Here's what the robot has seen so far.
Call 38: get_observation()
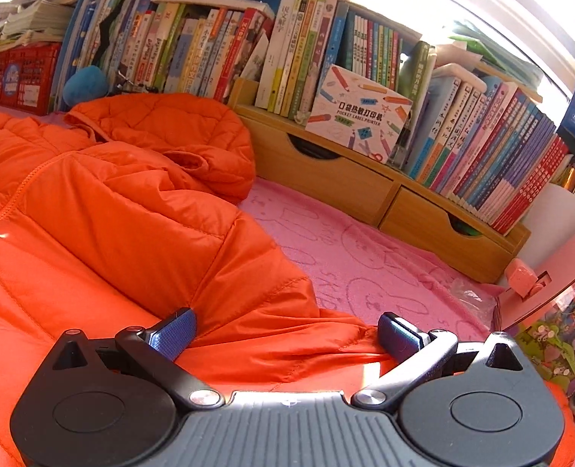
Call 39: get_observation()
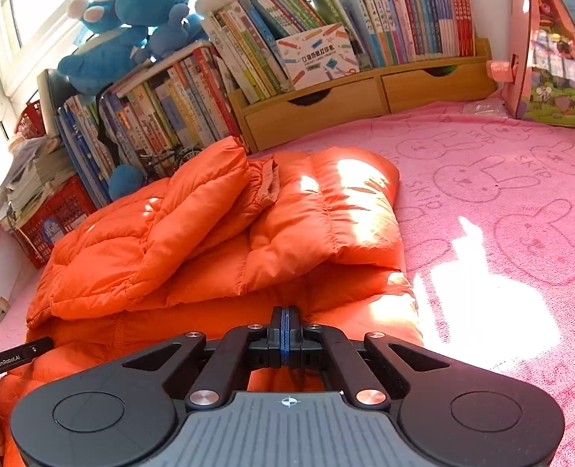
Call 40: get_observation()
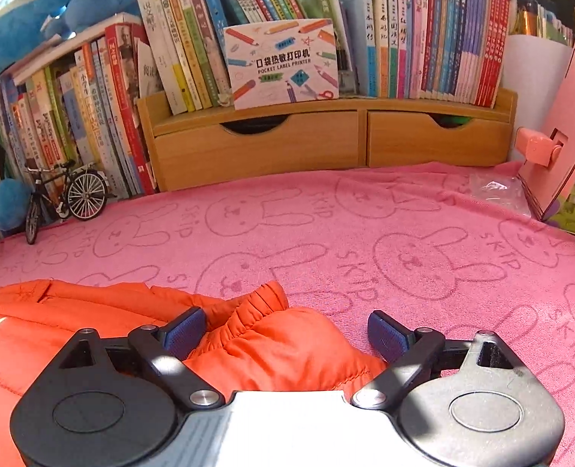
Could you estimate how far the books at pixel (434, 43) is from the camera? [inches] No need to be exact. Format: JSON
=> {"answer_in": 11}
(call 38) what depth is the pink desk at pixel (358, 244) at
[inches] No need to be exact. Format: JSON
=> {"answer_in": 13}
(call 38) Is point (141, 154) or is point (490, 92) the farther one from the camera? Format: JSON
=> {"answer": "point (490, 92)"}
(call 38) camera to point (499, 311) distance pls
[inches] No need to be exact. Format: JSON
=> {"answer_in": 11}
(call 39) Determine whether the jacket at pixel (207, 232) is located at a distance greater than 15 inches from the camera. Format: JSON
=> {"answer": false}
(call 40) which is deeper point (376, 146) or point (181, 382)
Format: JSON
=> {"answer": "point (376, 146)"}
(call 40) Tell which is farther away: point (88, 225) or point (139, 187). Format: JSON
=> {"answer": "point (139, 187)"}
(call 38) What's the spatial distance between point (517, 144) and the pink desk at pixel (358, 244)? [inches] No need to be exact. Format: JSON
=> {"answer_in": 12}
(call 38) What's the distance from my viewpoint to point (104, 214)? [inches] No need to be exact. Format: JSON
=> {"answer_in": 6}
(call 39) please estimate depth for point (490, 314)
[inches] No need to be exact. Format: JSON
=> {"answer_in": 5}
